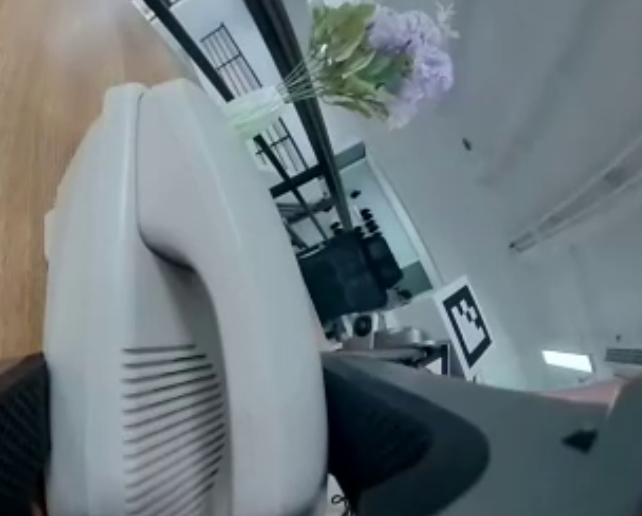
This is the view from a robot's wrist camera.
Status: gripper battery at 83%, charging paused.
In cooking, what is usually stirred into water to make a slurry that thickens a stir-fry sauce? Cornstarch
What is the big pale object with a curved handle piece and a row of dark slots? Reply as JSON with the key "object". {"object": "telephone"}
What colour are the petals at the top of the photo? Light purple
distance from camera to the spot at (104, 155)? 6.4 cm
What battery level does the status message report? 83%
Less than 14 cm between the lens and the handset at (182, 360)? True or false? true
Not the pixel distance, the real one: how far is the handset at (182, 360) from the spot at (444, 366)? 19.5 cm
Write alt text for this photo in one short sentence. A pale telephone sits between dark gripper fingers, with a bunch of flowers and a room behind it.
